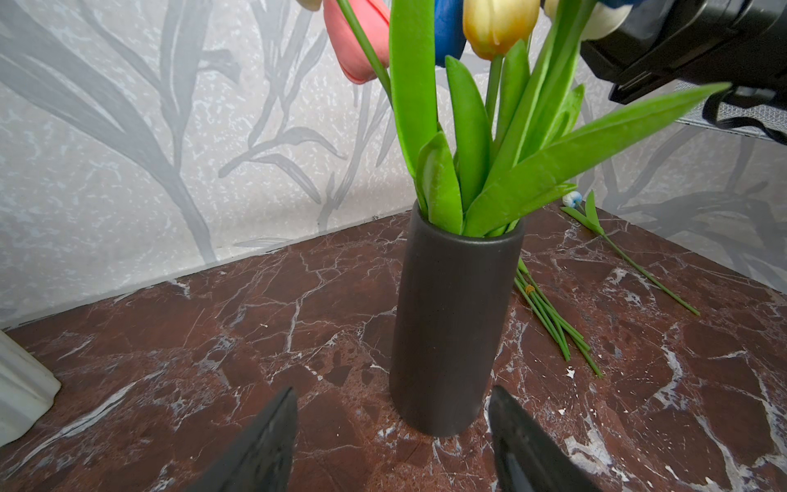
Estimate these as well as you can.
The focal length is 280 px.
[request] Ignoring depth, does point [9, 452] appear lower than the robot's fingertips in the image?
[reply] Yes
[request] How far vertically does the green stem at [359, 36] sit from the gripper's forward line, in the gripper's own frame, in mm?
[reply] 114 millimetres up
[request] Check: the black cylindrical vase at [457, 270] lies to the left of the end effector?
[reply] No
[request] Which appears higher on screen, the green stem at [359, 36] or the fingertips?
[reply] The green stem at [359, 36]
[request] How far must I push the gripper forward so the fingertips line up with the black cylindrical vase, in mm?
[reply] Roughly 80 millimetres
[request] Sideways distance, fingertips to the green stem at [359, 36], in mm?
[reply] 15 millimetres to the left
